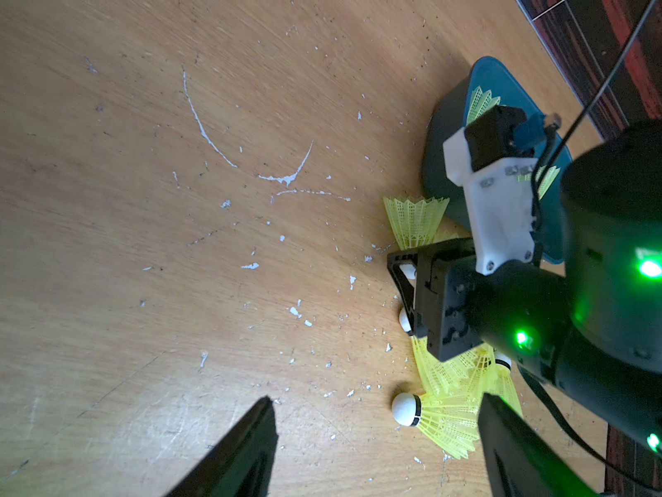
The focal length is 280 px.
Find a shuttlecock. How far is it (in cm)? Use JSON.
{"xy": [442, 416], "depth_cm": 29.2}
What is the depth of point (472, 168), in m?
0.165
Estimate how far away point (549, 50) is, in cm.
52.8
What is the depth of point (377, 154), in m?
0.286
